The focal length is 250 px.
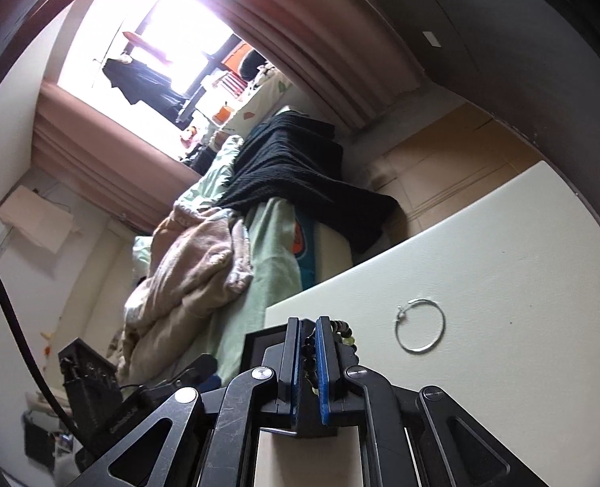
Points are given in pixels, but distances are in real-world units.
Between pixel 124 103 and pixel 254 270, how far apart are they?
7.103 feet

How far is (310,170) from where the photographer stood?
2.449ft

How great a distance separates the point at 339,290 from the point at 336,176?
32.46 inches

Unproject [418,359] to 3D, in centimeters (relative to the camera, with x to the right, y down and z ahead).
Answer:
(10.1, 9.8, 17.7)

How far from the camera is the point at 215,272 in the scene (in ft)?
1.639

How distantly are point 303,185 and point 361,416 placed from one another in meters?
0.651

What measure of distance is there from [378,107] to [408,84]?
0.810 feet

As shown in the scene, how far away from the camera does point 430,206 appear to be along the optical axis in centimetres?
77.5

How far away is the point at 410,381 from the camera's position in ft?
0.557

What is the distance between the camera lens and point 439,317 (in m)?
0.183

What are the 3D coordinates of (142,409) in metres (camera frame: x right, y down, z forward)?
(-0.103, 0.103, 0.108)

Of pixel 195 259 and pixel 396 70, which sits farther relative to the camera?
pixel 396 70

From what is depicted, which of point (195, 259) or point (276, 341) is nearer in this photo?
point (276, 341)

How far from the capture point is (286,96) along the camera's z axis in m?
1.325

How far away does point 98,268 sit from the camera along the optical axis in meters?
1.688

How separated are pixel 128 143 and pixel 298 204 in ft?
5.218

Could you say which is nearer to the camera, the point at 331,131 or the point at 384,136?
the point at 331,131

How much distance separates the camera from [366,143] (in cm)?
129.8

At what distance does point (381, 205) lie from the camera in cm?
83.6

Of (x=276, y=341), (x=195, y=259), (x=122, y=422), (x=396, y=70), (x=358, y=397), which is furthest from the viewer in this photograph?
(x=396, y=70)

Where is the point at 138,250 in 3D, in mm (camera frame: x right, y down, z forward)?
(-814, 22, 1060)

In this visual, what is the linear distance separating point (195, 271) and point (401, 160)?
0.961 m

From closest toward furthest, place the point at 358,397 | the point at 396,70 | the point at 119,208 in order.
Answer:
1. the point at 358,397
2. the point at 396,70
3. the point at 119,208
